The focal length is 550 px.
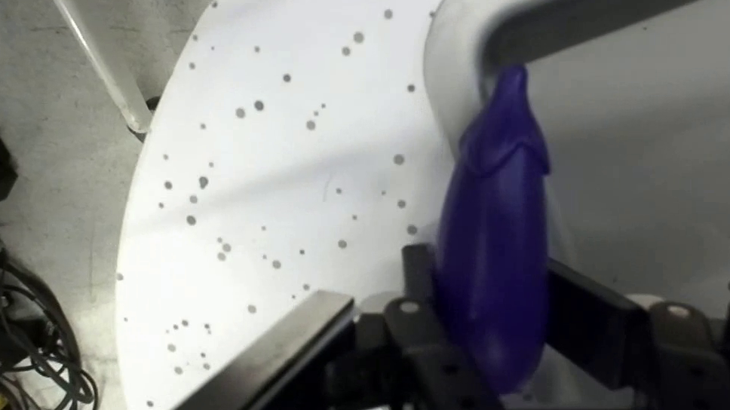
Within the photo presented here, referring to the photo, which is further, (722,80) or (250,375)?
(722,80)

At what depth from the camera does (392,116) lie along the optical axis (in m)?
0.157

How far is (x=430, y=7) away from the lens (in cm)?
14.5

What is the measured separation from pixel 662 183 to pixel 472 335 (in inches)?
4.53

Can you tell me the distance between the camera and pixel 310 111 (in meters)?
0.163

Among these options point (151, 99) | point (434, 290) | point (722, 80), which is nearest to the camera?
point (434, 290)

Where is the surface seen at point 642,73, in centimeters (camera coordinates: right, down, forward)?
(9.7, -4.6, 19.0)

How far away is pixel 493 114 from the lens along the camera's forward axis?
0.133 m

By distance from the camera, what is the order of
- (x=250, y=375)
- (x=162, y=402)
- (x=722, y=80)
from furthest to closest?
1. (x=162, y=402)
2. (x=722, y=80)
3. (x=250, y=375)

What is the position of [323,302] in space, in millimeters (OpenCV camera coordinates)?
(-9, 22, 125)

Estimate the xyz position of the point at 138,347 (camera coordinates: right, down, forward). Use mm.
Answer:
(-85, 54, 211)

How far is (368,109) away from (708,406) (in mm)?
108

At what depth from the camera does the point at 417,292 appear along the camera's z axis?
0.442ft

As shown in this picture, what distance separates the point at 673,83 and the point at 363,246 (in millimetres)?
123

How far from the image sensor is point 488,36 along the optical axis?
139 mm

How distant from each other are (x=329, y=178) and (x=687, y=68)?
0.130 metres

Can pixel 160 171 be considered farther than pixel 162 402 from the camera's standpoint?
No

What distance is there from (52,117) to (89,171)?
3.48 inches

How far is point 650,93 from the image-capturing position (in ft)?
0.630

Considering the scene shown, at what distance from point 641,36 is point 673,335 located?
118mm

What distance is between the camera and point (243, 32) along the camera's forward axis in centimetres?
16.0

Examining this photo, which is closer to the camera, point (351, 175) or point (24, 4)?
point (351, 175)

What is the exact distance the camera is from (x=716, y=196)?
20.2cm
